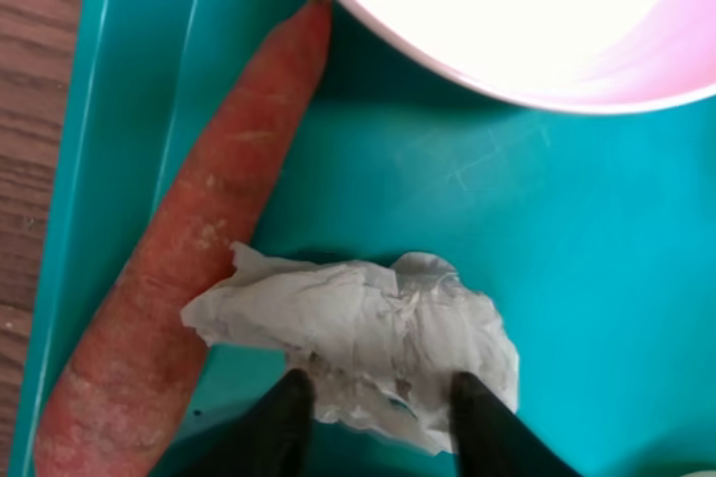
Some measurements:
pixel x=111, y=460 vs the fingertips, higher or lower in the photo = lower
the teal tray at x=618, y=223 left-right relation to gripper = right
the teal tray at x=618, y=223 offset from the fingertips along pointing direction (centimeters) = 4
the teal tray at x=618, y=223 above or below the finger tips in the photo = above
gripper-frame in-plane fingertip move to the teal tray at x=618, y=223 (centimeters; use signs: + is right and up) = 7, 2
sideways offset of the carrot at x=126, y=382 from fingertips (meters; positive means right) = -0.05
